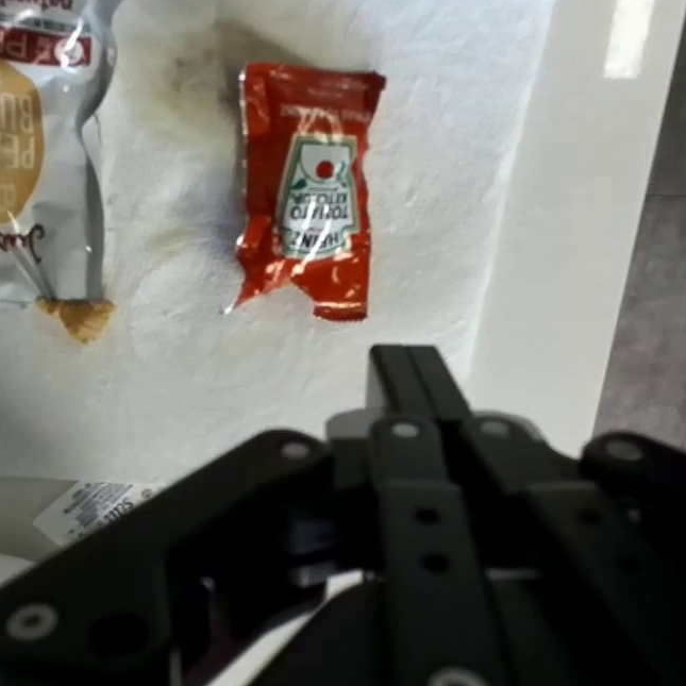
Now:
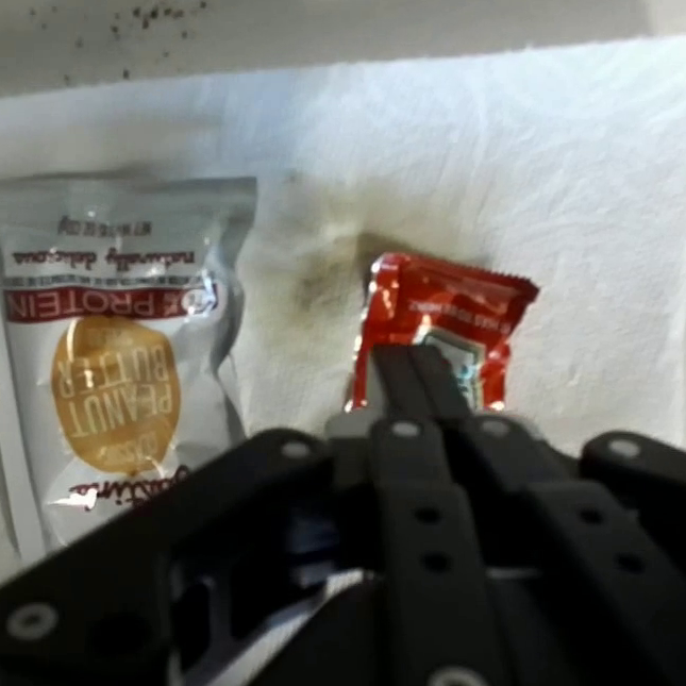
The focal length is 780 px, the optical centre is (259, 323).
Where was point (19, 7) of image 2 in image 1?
out of view
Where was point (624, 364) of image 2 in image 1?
[454, 195]
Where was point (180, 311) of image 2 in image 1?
[52, 59]
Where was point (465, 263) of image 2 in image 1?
[330, 70]
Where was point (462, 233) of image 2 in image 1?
[332, 40]
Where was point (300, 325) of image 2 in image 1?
[168, 104]
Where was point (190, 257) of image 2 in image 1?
[68, 4]
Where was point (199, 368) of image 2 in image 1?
[64, 126]
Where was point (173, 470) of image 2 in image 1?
[28, 228]
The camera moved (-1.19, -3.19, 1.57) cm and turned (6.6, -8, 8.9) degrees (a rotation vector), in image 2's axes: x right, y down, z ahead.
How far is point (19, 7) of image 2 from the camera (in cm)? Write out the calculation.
In image 1: out of view, so can't triangulate
Estimated depth ≈ 17.6 cm
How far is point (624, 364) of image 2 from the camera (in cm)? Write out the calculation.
In image 1: (454, 195)
Lens distortion: small
With the camera's turn undone = (454, 195) rotated by (-6.6, 8, -8.9) degrees = (554, 244)
Disparity in y = 244 − 364 = -120 px
Pixels from centre = 244 − 323 = -79 px
Depth = (focal length × move down − pixels from centre × move ahead) ÷ disparity = (780 × (-3.19) − (-79) × 1.57) ÷ (-120) = (-2488.2 − (-124.03)) ÷ (-120) = -2364.17 ÷ (-120) = 19.7 cm
